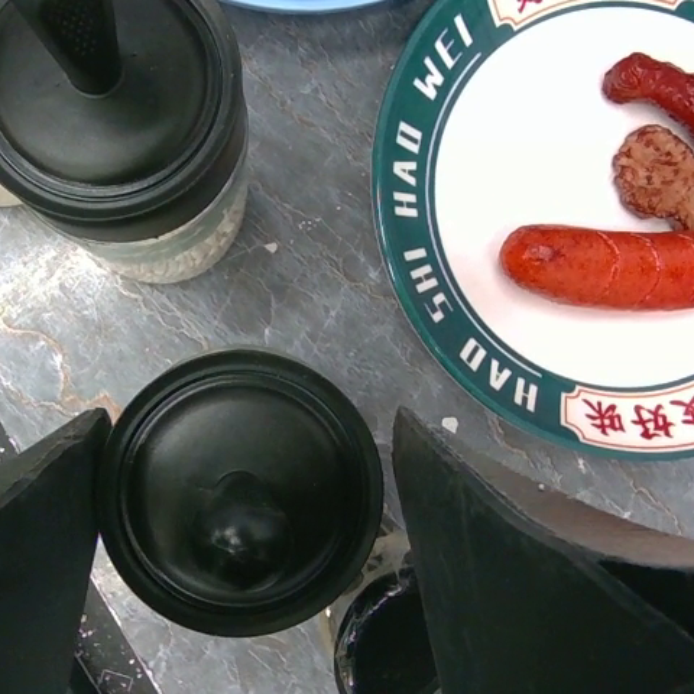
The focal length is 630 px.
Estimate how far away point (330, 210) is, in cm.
24.3
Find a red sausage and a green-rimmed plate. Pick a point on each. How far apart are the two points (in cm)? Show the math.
Red sausage: pixel (632, 271), depth ≈ 21.3 cm
Green-rimmed plate: pixel (662, 383), depth ≈ 23.5 cm
Difference in the image plane ≈ 4.7 cm
Depth difference = 23.5 - 21.3 = 2.2 cm
Total distance = sqrt(difference in the image plane^2 + depth difference^2) = sqrt(4.7^2 + 2.2^2) = 5.2 cm
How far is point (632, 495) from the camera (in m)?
0.246
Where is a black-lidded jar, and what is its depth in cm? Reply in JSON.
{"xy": [117, 159], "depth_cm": 13.0}
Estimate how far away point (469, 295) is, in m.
0.235
